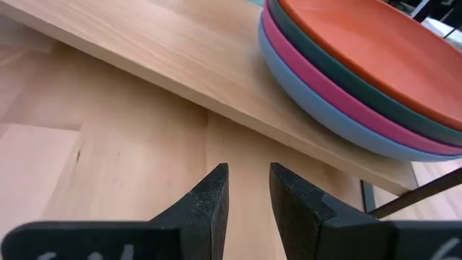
[request] Which lateral side of the fingertips, as seen in the photo, is the light-blue plate located at [326, 114] on?
[reply] right
[request] Quick one: left or right to back the gripper off from the pink plate located at [333, 93]?
[reply] left
